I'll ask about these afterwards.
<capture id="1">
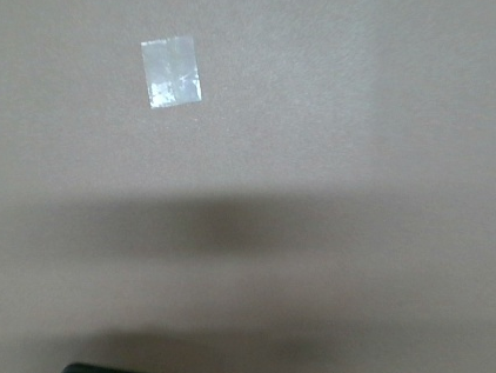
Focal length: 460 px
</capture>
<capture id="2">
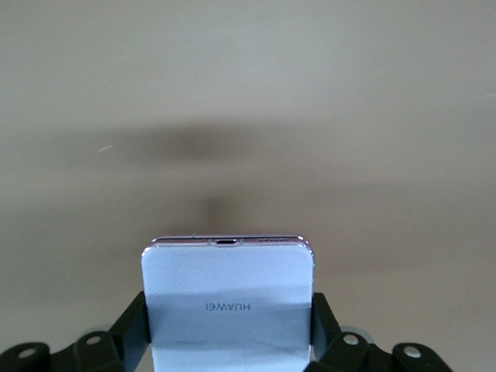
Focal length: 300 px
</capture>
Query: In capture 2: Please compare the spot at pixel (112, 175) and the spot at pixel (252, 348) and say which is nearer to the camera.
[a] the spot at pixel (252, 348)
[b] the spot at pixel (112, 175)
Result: a
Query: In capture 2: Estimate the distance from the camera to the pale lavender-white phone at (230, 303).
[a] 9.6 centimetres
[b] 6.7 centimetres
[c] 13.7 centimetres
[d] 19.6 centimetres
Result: c
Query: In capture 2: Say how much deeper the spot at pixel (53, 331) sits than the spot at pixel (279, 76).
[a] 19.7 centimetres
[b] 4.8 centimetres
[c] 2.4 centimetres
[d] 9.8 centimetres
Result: b
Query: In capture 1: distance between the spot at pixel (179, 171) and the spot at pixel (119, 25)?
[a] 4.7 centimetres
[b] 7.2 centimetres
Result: b
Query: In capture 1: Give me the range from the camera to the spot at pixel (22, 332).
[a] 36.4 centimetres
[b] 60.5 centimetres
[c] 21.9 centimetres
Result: c
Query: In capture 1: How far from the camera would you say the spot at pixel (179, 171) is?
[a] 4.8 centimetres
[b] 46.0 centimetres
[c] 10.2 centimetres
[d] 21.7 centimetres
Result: d
